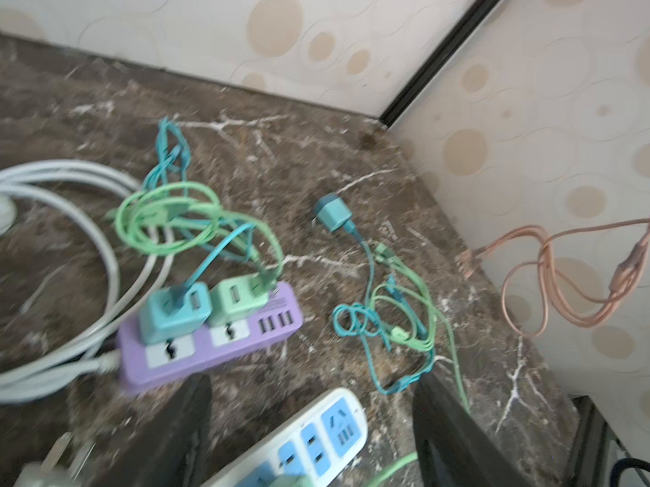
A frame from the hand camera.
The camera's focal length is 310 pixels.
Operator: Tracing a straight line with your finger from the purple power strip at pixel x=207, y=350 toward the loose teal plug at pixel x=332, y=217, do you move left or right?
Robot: right
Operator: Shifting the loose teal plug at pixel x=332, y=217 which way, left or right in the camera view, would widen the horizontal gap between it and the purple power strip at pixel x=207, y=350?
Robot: right
